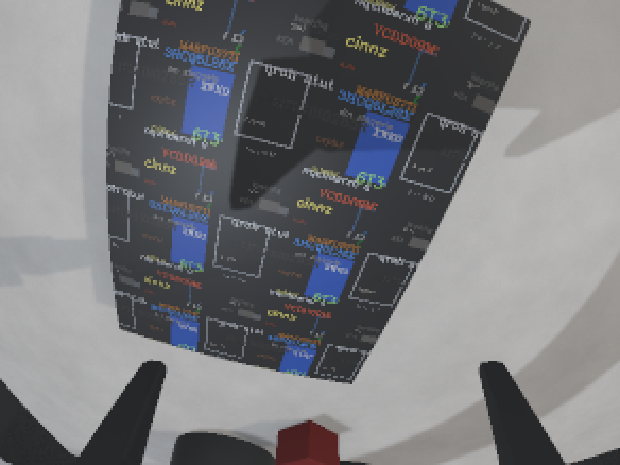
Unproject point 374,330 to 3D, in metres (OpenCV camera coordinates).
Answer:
(0.032, 0.049, 0.188)

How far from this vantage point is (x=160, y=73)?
0.123m

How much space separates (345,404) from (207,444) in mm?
141

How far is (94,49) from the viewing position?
140 millimetres

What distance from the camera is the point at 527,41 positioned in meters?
0.127

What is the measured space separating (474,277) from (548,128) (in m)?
0.090

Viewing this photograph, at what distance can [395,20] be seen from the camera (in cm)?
10.8

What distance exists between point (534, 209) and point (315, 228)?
11.2 cm

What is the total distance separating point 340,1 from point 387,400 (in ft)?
0.865

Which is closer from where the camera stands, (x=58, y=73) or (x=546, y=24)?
(x=546, y=24)

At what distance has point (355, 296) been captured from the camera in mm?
175

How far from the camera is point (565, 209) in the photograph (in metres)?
0.170

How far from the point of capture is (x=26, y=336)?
267 millimetres

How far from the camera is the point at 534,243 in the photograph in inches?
7.21

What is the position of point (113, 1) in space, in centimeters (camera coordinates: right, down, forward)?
(-8.6, -9.5, 12.8)

